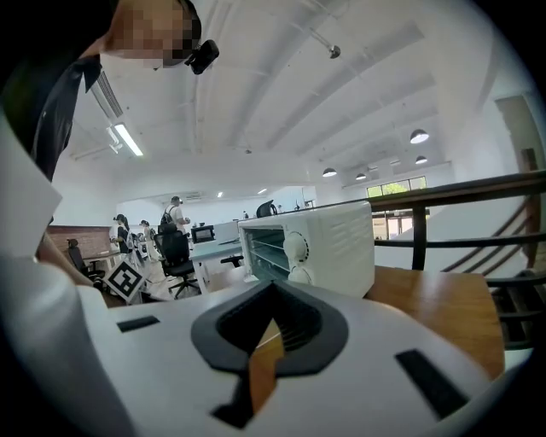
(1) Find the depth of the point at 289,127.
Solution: 3.36 metres.
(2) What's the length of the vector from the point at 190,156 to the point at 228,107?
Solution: 2.00 metres.
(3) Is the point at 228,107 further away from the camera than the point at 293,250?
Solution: Yes.
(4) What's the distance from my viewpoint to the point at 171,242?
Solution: 1.81 metres.
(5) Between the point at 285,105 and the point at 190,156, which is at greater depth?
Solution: The point at 190,156.
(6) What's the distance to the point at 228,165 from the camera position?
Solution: 3.99 metres.
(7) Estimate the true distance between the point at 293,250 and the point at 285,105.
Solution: 3.73 metres.
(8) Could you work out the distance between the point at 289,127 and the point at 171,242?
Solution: 4.08 metres.
